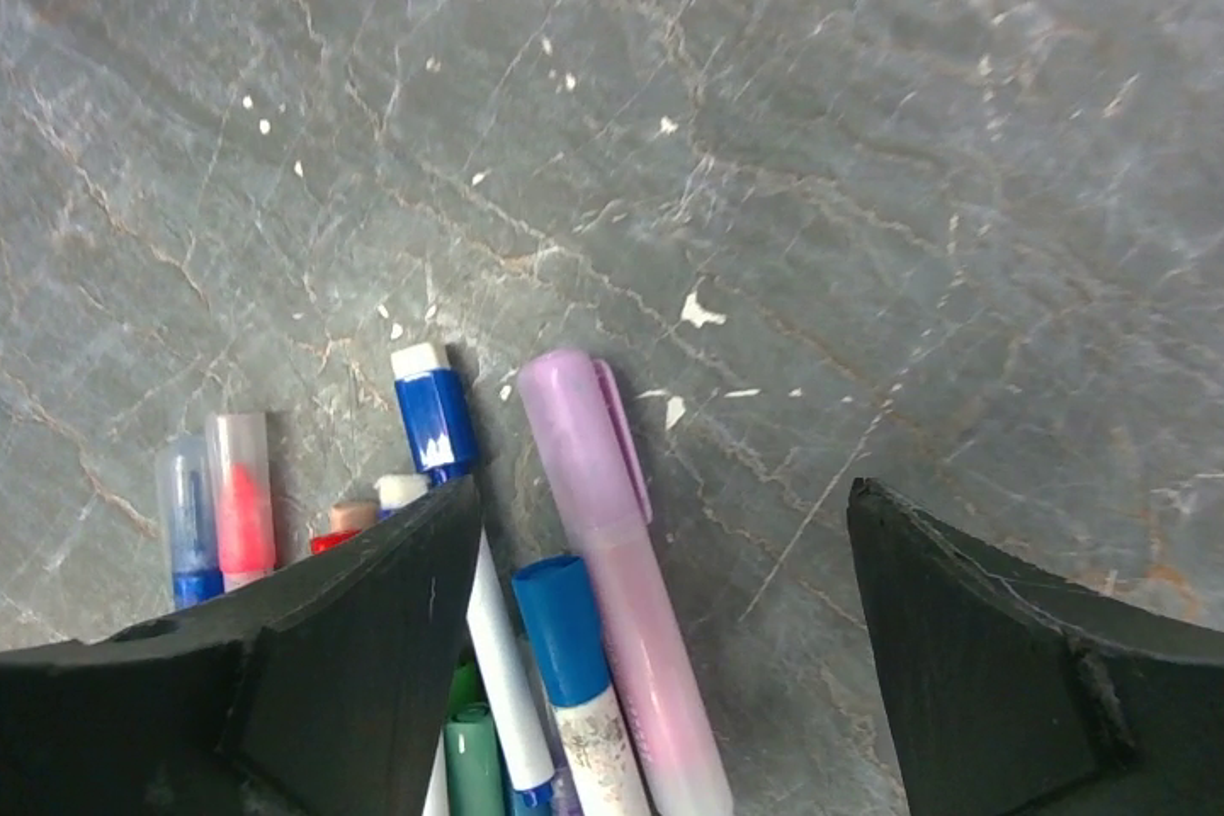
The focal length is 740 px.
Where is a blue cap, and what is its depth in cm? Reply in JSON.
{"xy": [551, 582], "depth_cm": 16.0}
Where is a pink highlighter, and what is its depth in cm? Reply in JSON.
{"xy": [566, 383], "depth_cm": 16.3}
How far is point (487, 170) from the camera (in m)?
0.181
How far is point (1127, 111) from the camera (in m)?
0.177
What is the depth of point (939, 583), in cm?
9.8
